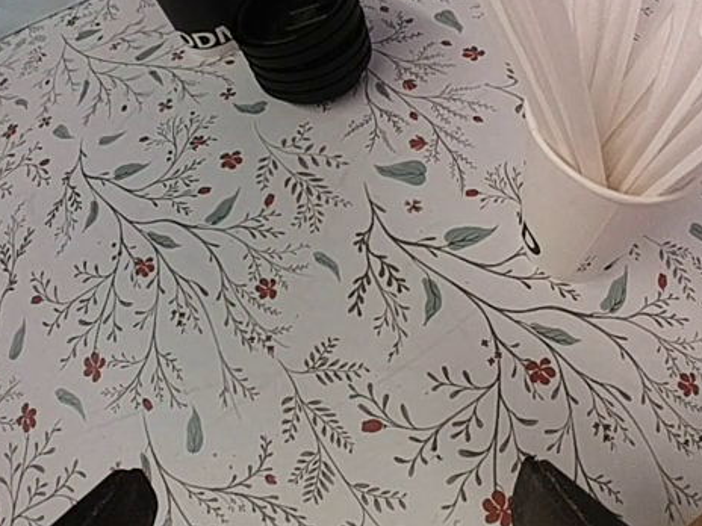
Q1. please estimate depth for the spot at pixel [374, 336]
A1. 28.2 cm

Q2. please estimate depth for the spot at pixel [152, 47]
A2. 42.6 cm

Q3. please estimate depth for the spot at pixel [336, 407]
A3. 26.7 cm

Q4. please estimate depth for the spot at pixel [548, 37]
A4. 13.9 cm

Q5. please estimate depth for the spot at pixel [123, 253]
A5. 32.7 cm

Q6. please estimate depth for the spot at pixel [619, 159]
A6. 17.8 cm

